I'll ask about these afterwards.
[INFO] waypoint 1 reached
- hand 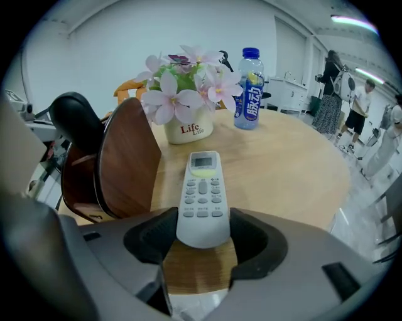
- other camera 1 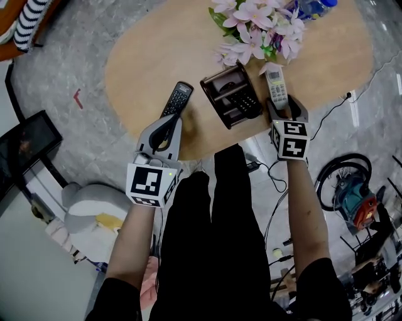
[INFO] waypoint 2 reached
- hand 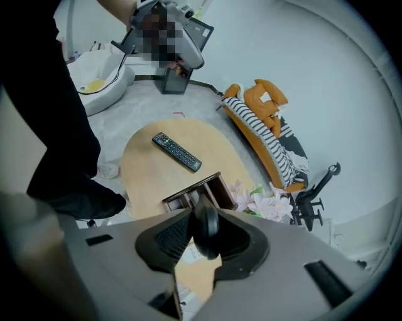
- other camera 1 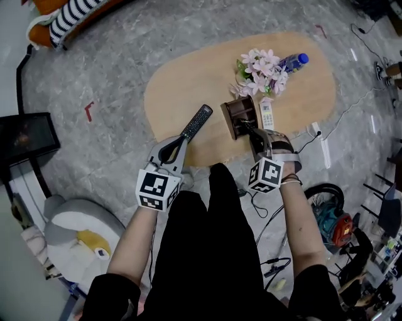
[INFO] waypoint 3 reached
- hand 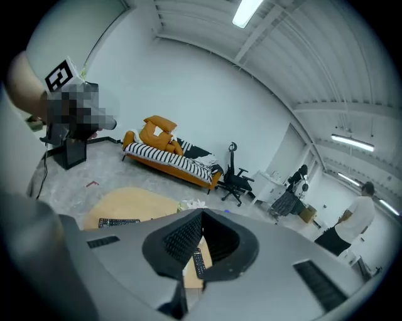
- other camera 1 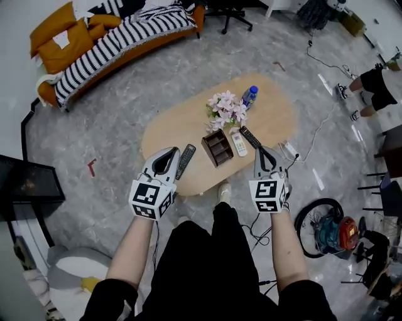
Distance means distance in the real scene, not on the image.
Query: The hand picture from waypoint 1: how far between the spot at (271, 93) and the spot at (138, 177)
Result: Approximately 258.5 centimeters.
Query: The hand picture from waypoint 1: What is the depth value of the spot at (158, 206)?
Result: Approximately 11.6 centimeters.
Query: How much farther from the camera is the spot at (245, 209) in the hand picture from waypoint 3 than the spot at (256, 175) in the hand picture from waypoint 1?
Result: 165.5 centimeters.
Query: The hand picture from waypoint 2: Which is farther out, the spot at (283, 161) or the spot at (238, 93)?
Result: The spot at (238, 93).
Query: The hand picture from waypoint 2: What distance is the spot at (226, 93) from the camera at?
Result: Approximately 121.2 centimeters.
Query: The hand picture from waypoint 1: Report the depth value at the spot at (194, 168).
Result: Approximately 13.0 centimeters.
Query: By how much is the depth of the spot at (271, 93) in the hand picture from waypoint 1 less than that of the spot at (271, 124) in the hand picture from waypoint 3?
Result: 48.1 centimeters.
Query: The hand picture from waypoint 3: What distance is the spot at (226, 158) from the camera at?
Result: Approximately 217.4 centimeters.
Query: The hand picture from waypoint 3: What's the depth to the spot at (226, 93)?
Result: Approximately 171.0 centimeters.
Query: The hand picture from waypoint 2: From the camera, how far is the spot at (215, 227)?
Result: Approximately 7.4 centimeters.
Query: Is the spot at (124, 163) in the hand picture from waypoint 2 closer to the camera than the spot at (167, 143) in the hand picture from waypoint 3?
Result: Yes.
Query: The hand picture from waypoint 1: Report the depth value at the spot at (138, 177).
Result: Approximately 10.5 centimeters.
